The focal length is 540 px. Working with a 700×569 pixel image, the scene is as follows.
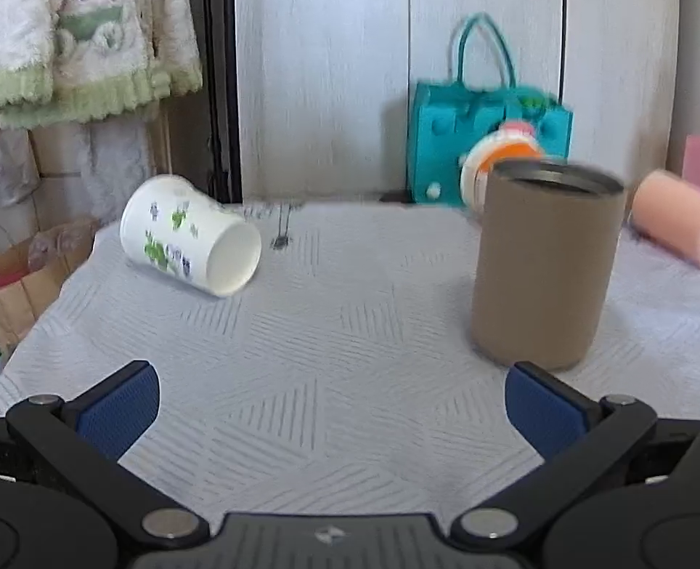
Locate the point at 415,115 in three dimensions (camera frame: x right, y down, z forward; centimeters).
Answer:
(11.6, -29.3, 90.9)

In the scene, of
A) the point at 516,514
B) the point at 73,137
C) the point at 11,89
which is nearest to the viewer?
the point at 516,514

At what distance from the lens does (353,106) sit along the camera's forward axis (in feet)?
3.406

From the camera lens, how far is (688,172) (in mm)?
997

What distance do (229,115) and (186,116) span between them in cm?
24.8

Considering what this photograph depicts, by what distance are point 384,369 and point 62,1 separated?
65.5 centimetres

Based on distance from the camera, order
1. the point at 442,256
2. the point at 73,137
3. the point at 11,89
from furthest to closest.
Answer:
the point at 73,137 > the point at 11,89 > the point at 442,256

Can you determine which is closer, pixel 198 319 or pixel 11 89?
pixel 198 319

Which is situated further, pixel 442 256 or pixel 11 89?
pixel 11 89

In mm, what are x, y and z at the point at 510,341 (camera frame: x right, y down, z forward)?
(85, 31, 280)

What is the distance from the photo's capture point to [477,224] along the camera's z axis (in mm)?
482

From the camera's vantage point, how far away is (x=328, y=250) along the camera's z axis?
0.419 m

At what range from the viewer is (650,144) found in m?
1.166

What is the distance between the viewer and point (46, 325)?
0.986 feet

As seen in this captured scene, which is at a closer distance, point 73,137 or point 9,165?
point 73,137

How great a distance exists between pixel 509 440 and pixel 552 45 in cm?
104.2

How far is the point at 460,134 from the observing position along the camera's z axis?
0.893 meters

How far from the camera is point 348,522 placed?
6.3 cm

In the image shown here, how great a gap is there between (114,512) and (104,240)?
396 mm

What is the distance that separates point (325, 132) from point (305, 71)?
13.0 cm

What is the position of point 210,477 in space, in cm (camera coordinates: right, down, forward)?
(-5.8, 8.2, 21.4)

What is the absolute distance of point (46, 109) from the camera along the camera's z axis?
2.080ft

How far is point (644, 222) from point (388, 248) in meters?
0.250
